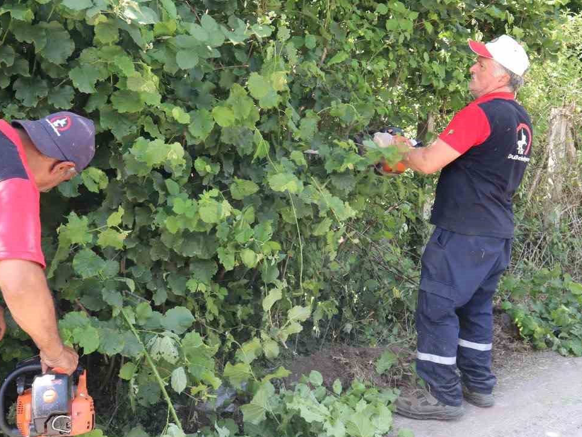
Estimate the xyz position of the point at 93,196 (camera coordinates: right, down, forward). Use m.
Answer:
(-0.92, -0.10, 3.06)

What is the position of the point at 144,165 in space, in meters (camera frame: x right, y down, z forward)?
(-0.61, -0.22, 2.75)

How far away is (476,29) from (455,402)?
8.85ft

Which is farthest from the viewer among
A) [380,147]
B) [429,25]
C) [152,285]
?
[429,25]

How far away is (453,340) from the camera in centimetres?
404

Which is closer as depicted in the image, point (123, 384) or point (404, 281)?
point (123, 384)

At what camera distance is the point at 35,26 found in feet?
8.43

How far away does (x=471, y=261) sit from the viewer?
4026mm

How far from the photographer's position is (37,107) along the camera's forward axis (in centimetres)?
276

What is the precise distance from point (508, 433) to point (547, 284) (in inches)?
82.5

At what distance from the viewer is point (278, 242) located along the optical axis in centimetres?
357

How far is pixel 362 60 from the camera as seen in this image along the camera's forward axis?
14.3ft

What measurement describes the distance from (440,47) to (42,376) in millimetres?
3599

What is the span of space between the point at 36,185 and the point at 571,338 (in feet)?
13.6

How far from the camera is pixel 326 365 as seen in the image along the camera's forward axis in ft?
14.6

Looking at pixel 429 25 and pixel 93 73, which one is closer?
pixel 93 73

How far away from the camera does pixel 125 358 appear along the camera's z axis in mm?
3290

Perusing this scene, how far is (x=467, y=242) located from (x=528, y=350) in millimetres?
1568

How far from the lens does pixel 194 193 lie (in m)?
3.17

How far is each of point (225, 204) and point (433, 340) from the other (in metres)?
1.79

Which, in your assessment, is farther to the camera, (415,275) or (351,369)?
(415,275)

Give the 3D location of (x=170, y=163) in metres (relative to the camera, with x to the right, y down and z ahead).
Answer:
(-0.51, -0.24, 2.81)

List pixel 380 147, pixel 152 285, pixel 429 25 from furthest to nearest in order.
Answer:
pixel 429 25 > pixel 380 147 > pixel 152 285
